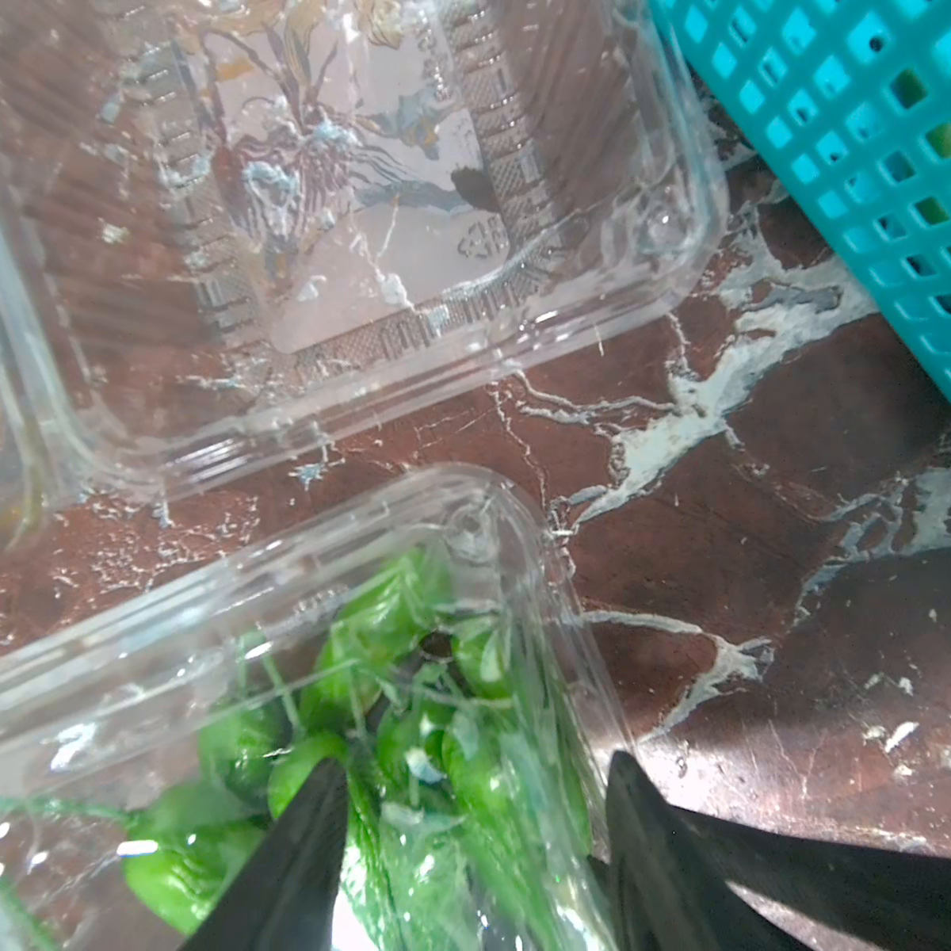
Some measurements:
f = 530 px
- am I lined up on the empty clamshell at [341, 246] to within 4 centimeters
- No.
